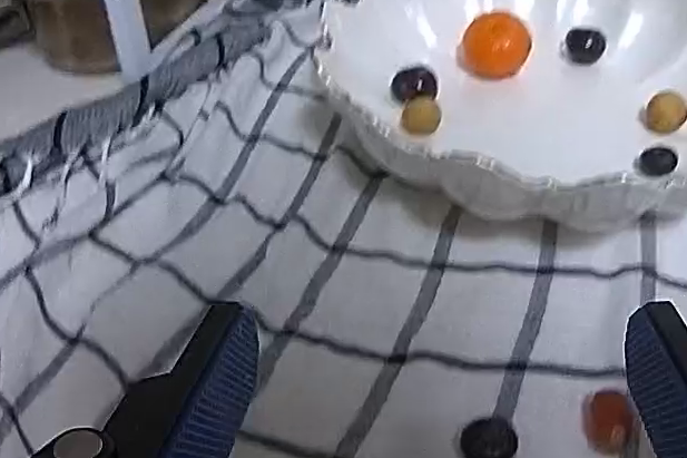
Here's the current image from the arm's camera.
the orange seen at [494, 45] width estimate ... 0.04 m
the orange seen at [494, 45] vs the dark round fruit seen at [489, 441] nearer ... the dark round fruit
